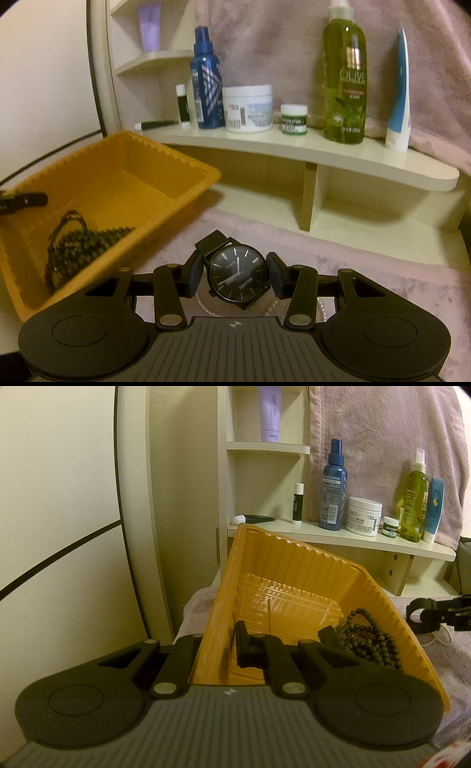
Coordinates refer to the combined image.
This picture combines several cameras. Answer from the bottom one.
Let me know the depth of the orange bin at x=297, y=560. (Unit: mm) It's 289 mm away.
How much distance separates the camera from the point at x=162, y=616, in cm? The depth is 50.5 cm.
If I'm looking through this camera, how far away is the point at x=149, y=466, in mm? The point at x=149, y=466 sits about 351 mm away.
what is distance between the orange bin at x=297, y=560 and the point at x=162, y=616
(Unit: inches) That's roughly 14.0 in.
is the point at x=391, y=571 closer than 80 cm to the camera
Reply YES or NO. YES
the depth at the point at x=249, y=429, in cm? It's about 32.2 cm away.
